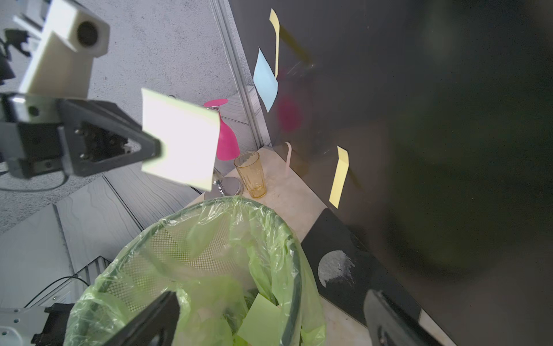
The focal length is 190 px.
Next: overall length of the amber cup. About 144 mm
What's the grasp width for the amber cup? About 70 mm
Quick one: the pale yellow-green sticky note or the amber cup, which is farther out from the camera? The amber cup
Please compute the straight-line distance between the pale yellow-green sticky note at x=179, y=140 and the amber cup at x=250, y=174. About 403 mm
